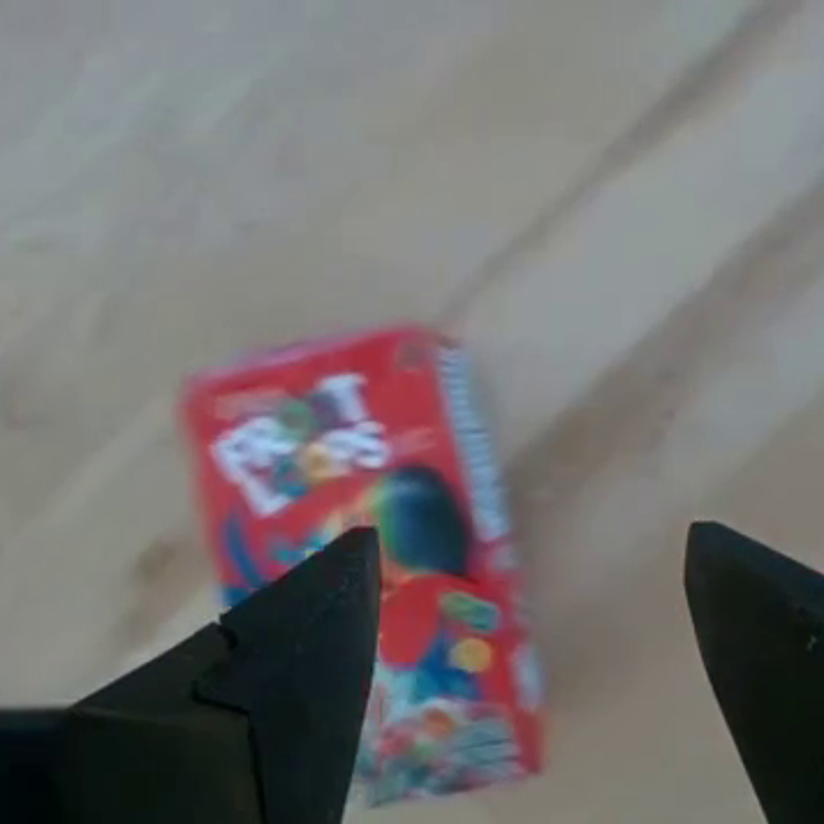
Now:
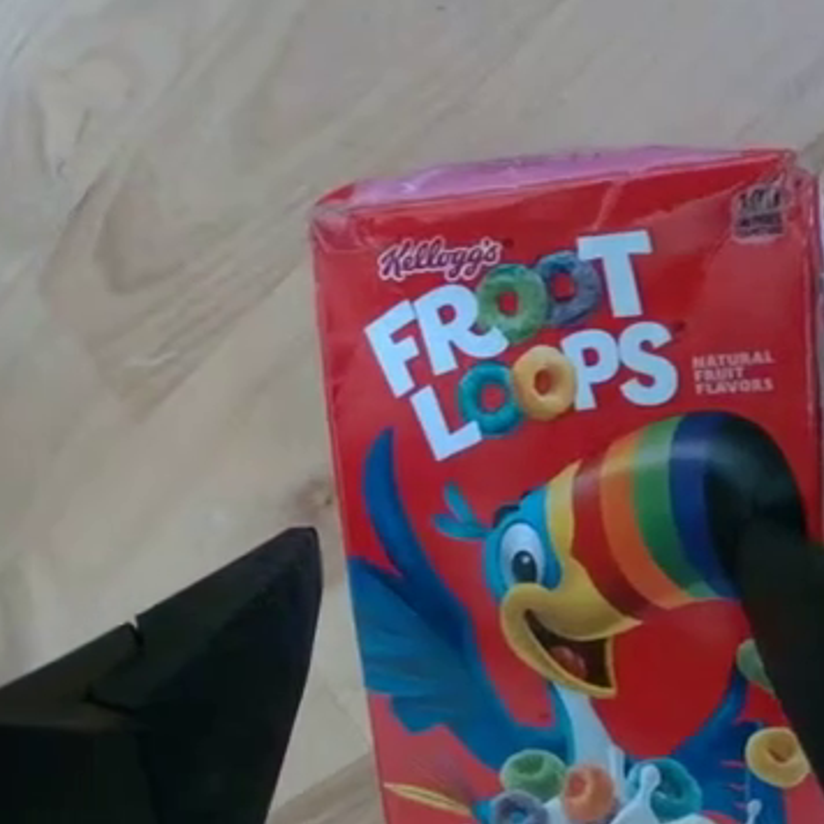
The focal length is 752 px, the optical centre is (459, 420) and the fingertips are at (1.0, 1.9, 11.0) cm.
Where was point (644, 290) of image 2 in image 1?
[363, 404]
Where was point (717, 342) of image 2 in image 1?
[404, 426]
